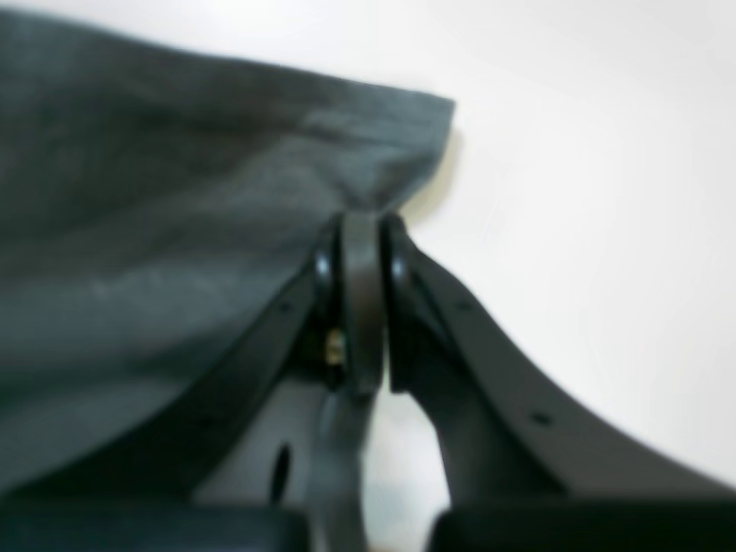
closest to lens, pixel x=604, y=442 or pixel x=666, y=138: Pixel x=604, y=442.
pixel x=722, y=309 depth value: 122mm.
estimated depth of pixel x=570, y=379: 125mm.
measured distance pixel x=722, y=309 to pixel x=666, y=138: 54mm.
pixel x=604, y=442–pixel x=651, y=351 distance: 89mm.
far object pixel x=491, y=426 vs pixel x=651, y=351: Pixel x=651, y=351.
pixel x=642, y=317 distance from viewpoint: 122mm.
